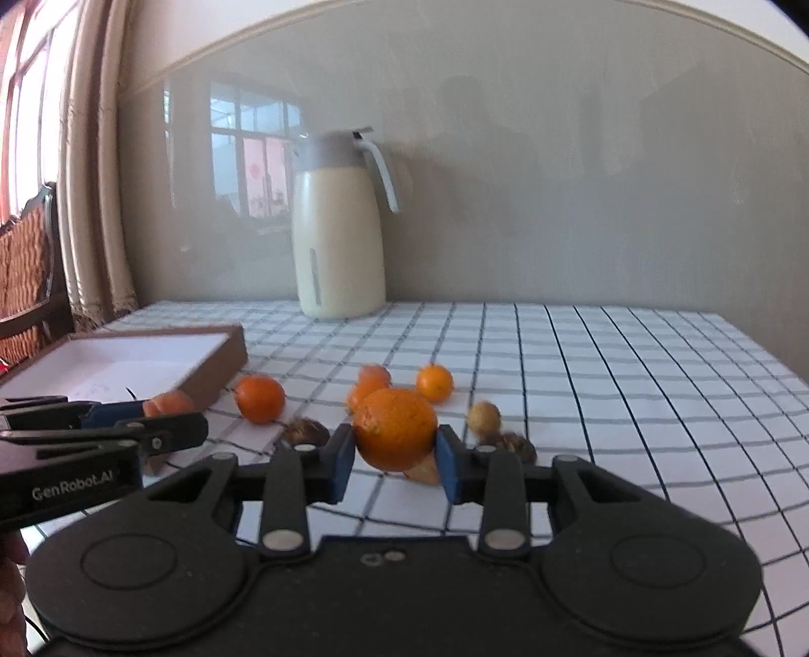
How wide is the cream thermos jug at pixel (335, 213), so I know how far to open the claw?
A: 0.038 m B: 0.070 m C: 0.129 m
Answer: C: 0.129 m
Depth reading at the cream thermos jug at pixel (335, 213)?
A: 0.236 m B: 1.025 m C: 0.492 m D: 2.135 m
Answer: C: 0.492 m
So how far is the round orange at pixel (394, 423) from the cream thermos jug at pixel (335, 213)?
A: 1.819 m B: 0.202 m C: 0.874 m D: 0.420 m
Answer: D: 0.420 m
